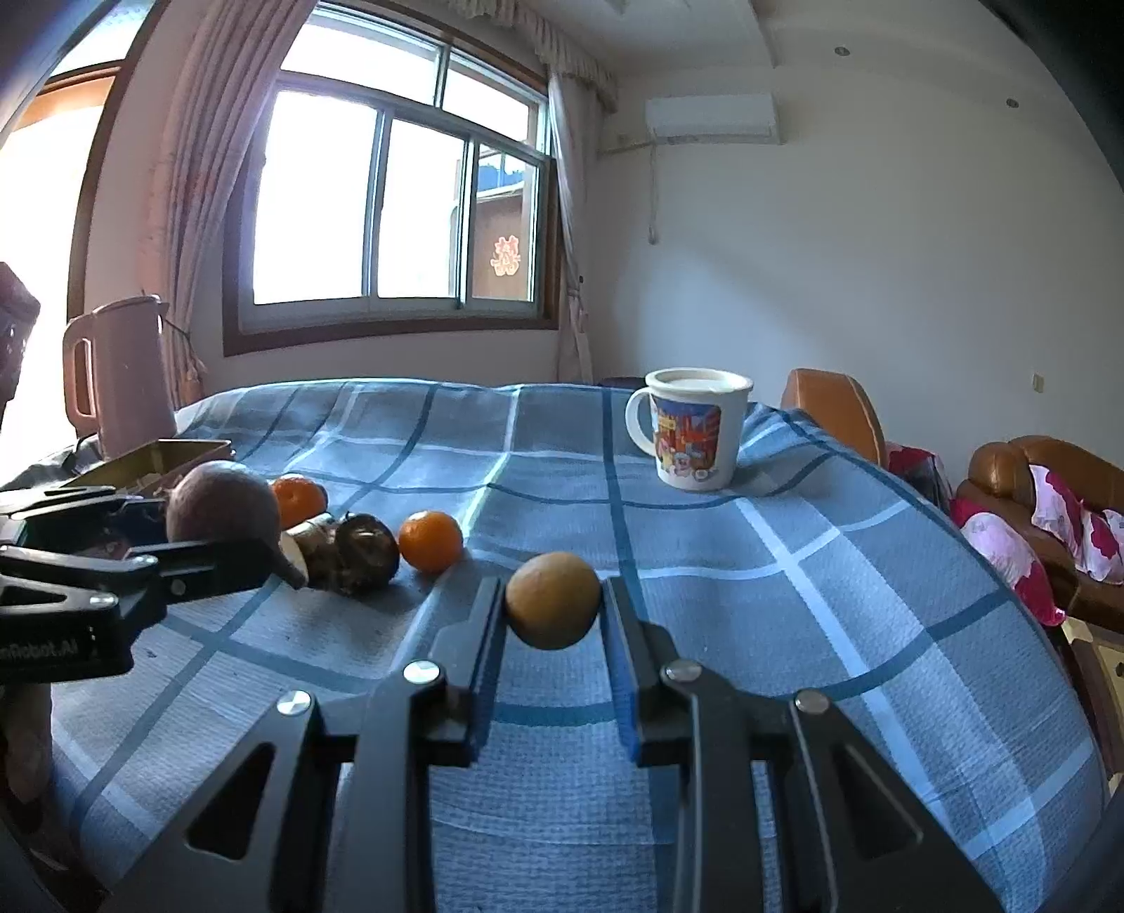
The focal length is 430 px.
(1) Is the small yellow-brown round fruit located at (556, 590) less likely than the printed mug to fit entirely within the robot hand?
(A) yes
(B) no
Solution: (B) no
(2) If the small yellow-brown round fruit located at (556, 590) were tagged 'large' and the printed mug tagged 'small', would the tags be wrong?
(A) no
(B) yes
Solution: (B) yes
